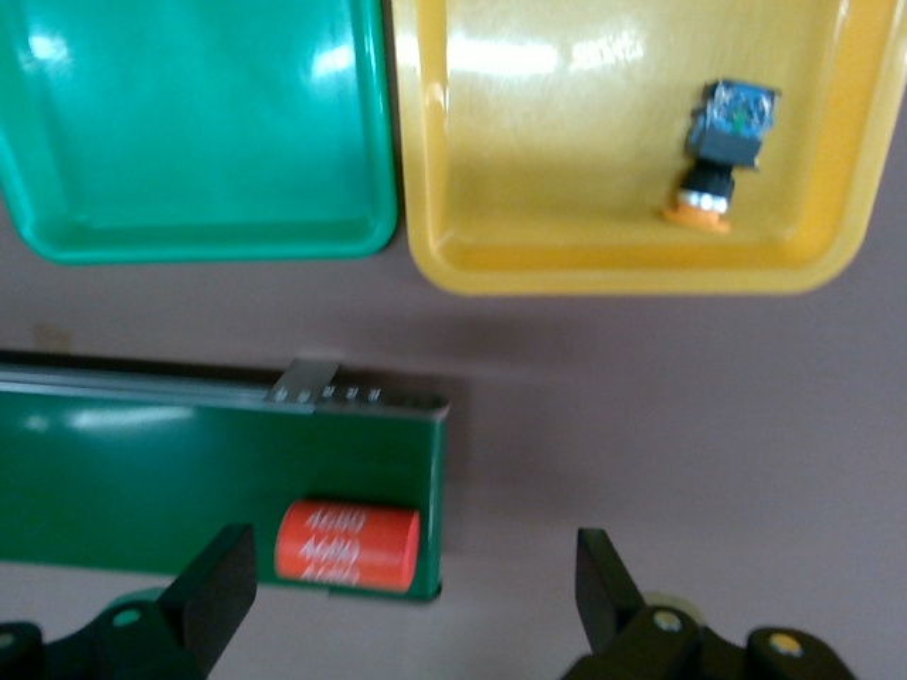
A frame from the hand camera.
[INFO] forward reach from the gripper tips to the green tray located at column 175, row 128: 8.1 inches
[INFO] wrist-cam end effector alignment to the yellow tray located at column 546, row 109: right: 2.6 inches, up: 7.0 inches
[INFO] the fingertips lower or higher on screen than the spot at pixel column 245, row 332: lower
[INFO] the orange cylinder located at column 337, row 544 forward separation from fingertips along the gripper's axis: 7.0 inches
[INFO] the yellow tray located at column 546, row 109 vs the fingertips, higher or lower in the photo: higher
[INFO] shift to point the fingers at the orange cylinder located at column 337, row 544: left: 2.5 inches, down: 3.6 inches
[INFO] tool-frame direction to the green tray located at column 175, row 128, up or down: up
